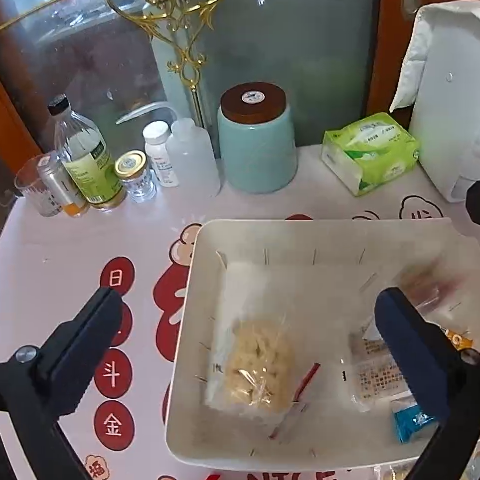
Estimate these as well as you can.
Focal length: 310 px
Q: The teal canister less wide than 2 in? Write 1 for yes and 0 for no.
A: 0
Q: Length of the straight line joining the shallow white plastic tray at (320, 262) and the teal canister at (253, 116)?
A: 7.8 in
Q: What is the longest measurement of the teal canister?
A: 6.3 in
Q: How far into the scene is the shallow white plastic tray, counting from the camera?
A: 14.4 in
